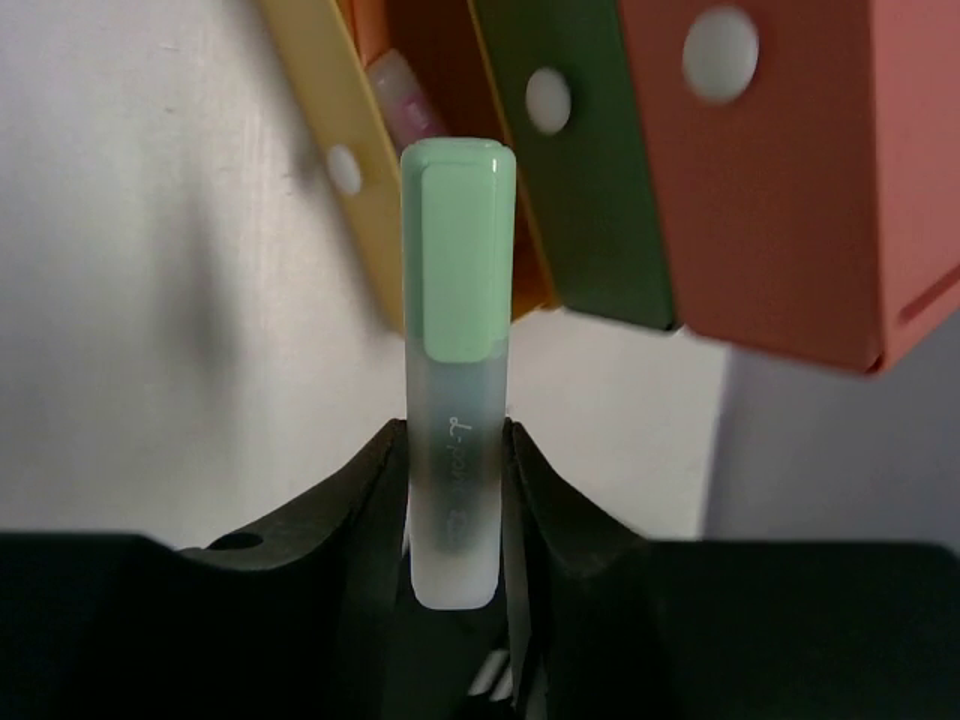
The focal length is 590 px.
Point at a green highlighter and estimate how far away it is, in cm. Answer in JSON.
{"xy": [458, 180], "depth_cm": 11.2}
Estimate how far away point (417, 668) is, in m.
0.302
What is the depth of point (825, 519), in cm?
45.0
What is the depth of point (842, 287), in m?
0.157
